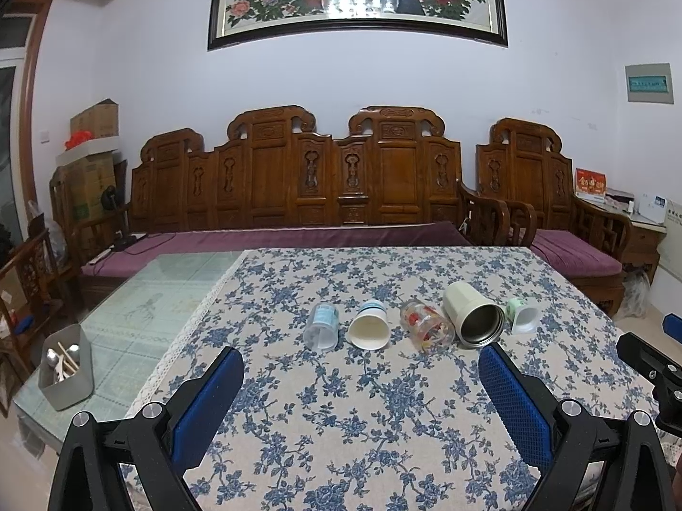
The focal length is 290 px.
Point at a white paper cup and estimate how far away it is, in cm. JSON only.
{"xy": [368, 331], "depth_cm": 49.2}
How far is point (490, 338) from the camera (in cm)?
49.2
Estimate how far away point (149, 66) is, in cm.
124.6
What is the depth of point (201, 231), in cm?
150.3
